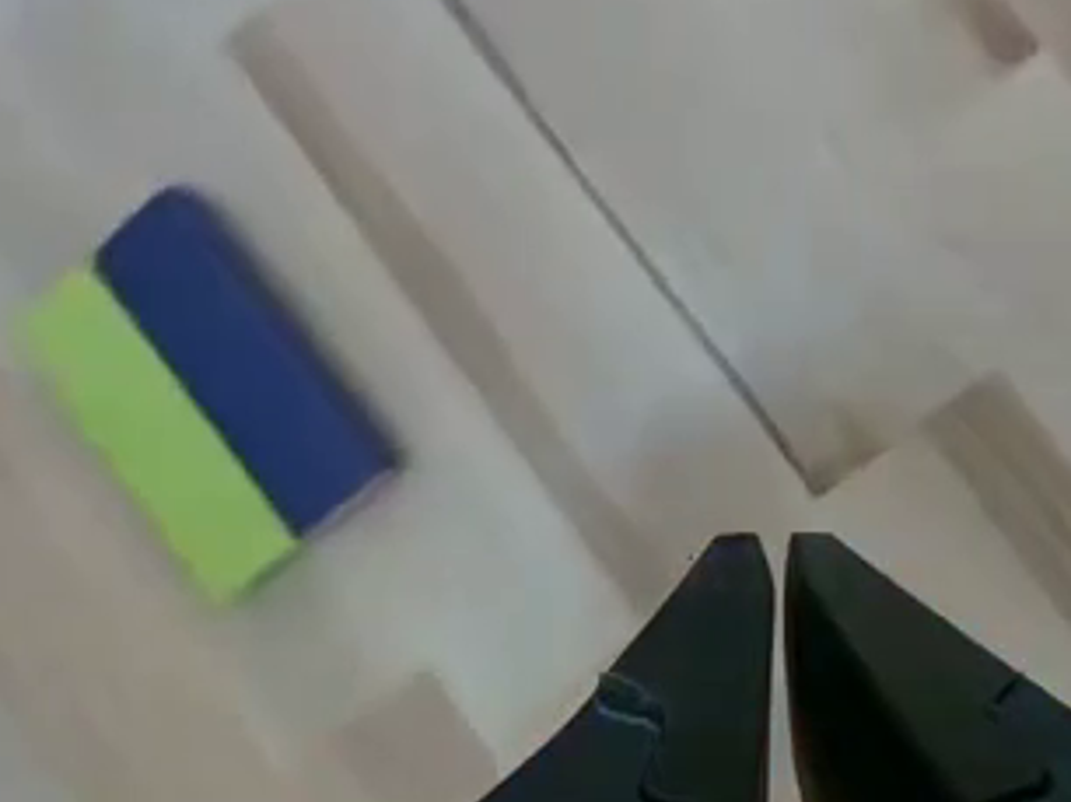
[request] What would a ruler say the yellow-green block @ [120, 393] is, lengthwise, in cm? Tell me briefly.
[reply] The true length of the yellow-green block @ [120, 393], not its pixel size, is 7.5 centimetres.
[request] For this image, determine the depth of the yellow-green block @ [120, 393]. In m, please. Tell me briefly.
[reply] The distance between the lens and the yellow-green block @ [120, 393] is 0.238 metres.
